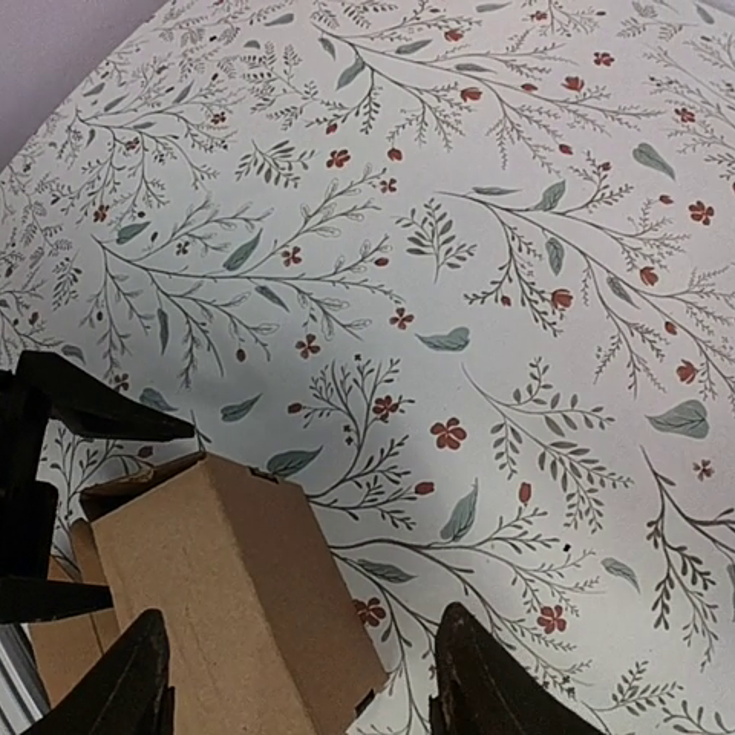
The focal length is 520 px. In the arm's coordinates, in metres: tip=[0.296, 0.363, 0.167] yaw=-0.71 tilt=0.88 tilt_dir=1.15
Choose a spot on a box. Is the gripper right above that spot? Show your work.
Box: pixel (212, 542)
Going straight down, the gripper lands at: (408, 593)
Gap right in the image: about -0.051 m
Gap up in the image: about 0.024 m
Image right, in the arm's axes = (cos(yaw), sin(yaw)) = (cos(-0.71), sin(-0.71)) = (0.758, -0.652)
Image up, in the arm's axes = (-sin(yaw), cos(yaw)) = (0.652, 0.758)
Move = gap right * image right + gap up * image up = -0.051 * (0.758, -0.652) + 0.024 * (0.652, 0.758) = (-0.023, 0.051) m
New position = tip + move = (0.296, 0.363) + (-0.023, 0.051) = (0.273, 0.414) m
Length of the move = sqrt((-0.023)^2 + 0.051^2) = 0.056 m
Lined up (within 0.02 m)? 0.056 >= 0.02, so no
